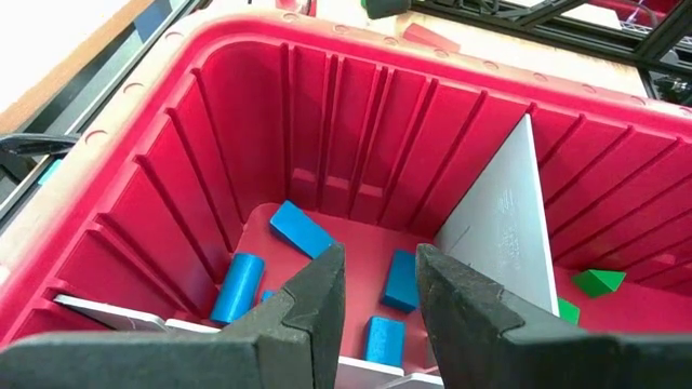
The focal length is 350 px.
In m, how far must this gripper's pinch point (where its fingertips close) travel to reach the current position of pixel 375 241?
0.264

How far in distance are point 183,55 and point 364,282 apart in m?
0.249

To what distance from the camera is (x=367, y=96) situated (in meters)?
0.241

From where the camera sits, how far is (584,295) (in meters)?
0.372

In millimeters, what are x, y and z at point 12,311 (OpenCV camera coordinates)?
(-117, 40, 121)

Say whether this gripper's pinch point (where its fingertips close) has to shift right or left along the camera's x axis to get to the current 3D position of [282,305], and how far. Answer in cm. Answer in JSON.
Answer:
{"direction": "left", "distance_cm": 2.3}

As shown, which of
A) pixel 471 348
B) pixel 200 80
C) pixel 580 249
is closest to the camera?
pixel 471 348

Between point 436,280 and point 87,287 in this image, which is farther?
point 87,287

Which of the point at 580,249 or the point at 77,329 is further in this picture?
the point at 580,249

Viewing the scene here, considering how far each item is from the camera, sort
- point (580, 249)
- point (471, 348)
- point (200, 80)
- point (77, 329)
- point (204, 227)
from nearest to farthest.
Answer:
point (471, 348), point (77, 329), point (200, 80), point (204, 227), point (580, 249)

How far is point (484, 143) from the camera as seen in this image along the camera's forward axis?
0.827ft

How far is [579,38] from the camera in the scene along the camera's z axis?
1.979 ft

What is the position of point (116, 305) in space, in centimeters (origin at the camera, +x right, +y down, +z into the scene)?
(-11.6, 5.4, 17.3)

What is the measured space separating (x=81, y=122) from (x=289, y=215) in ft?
0.874

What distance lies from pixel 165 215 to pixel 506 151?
22.2 centimetres

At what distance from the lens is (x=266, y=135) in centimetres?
28.7

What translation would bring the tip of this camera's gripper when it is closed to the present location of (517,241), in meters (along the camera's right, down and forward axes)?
(0.087, 0.006, 0.091)

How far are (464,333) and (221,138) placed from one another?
0.725 ft

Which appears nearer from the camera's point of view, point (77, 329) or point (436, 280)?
point (436, 280)

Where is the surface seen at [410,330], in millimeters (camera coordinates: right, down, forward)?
(58, 126, 331)

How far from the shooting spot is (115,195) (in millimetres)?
154

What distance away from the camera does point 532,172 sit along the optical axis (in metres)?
0.202

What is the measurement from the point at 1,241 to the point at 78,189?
0.029 meters

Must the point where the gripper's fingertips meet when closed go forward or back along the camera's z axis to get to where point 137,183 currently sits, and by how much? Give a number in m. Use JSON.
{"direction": "forward", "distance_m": 0.057}

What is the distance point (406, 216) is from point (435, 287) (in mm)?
270

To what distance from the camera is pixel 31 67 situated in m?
0.382

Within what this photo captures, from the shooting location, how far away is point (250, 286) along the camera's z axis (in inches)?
11.72
